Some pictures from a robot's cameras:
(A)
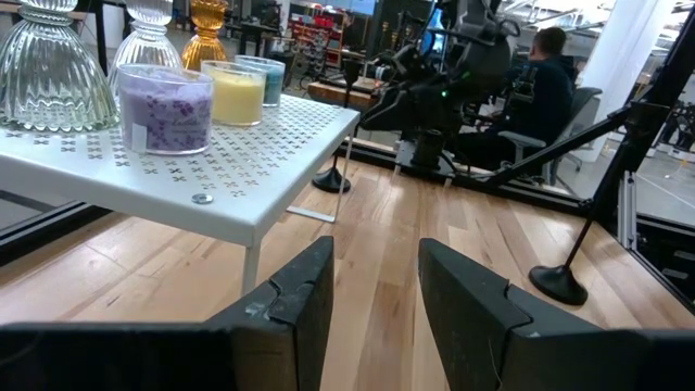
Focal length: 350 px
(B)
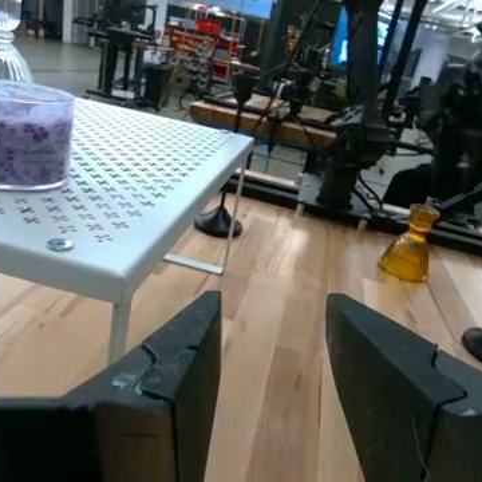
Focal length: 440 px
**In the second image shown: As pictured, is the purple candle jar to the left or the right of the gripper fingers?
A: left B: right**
A

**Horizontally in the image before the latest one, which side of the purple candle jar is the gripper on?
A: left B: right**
B

